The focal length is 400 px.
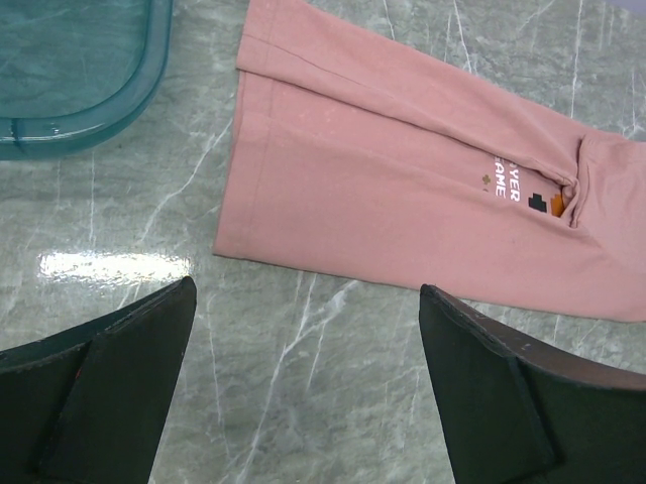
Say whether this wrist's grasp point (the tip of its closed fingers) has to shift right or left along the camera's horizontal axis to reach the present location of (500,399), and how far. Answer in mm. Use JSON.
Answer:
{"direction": "right", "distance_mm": 43}

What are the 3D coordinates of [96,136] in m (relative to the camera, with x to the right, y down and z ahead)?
(-0.134, -0.064, 0.233)

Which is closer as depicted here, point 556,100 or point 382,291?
point 382,291

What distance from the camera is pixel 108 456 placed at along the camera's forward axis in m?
0.091

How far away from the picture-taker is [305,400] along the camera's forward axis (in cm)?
32.8

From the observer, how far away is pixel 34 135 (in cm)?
21.5

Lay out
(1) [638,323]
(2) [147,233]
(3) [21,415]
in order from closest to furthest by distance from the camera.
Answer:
(3) [21,415]
(2) [147,233]
(1) [638,323]

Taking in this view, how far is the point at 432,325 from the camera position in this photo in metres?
0.132

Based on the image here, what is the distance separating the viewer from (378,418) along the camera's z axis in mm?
347

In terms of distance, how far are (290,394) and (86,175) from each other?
235 millimetres

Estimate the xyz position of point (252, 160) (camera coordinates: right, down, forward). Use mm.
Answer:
(-60, -73, 343)

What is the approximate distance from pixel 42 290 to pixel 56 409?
0.252m

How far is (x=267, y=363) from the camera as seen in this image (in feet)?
1.057

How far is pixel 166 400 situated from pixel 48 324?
8.15 inches

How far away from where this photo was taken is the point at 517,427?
75 millimetres

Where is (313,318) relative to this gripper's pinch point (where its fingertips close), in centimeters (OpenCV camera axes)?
(-0.1, 4.6, 19.3)

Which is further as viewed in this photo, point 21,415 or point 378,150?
point 378,150

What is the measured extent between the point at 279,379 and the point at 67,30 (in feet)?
1.075

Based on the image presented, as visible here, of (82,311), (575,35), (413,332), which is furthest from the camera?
(575,35)

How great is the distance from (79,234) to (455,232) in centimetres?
33.7

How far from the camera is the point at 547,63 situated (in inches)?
20.01

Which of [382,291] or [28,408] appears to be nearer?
[28,408]

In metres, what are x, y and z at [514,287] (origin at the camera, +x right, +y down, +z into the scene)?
(0.205, 0.046, 0.418)

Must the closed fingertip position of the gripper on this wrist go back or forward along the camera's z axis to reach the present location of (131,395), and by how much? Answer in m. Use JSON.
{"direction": "back", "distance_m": 0.048}

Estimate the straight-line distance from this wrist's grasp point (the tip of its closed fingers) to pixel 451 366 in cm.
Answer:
5.9

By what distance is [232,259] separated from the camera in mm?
327

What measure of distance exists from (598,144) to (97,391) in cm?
59.9
